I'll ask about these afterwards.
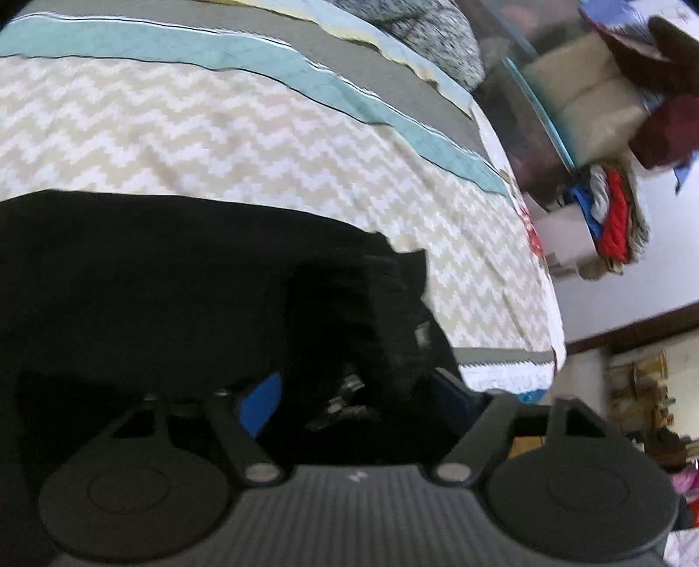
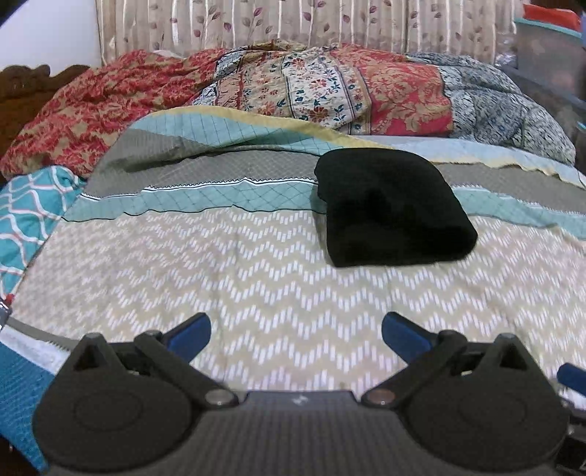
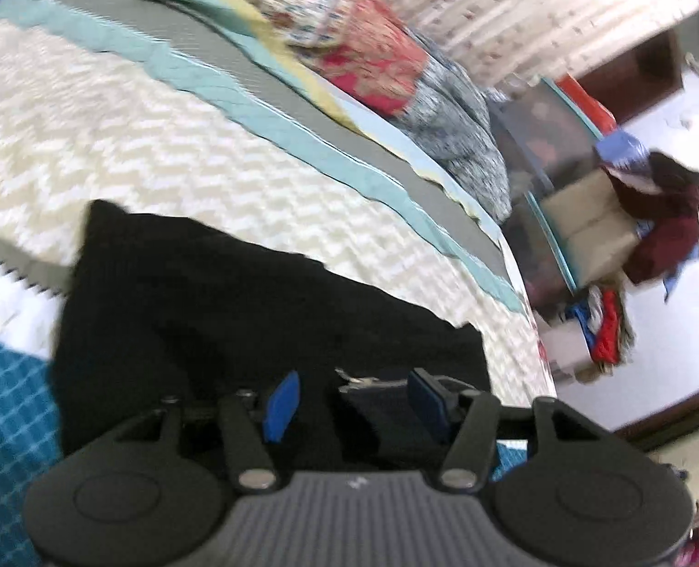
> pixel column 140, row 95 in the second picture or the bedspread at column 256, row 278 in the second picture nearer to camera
the bedspread at column 256, row 278 in the second picture
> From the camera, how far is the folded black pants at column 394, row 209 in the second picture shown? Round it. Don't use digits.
twenty-eight centimetres
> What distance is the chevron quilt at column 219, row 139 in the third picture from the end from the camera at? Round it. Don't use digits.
twenty-one centimetres
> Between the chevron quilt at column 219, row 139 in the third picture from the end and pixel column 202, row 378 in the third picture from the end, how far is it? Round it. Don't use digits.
eighteen centimetres
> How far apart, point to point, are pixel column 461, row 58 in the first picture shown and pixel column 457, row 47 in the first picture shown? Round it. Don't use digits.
three centimetres
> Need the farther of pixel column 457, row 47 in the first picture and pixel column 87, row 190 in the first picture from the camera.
pixel column 457, row 47 in the first picture
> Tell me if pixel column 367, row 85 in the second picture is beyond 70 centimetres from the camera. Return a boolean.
false
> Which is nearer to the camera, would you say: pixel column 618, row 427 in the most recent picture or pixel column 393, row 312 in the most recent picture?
pixel column 393, row 312 in the most recent picture
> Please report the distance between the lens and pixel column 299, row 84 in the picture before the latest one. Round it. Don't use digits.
fifty-three centimetres
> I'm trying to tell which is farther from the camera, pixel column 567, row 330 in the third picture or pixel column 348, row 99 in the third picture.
pixel column 567, row 330 in the third picture
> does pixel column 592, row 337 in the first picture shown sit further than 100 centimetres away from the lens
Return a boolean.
true
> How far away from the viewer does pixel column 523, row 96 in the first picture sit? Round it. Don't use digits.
sixty-one centimetres
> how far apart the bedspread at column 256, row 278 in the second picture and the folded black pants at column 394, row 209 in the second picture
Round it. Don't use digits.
seventeen centimetres
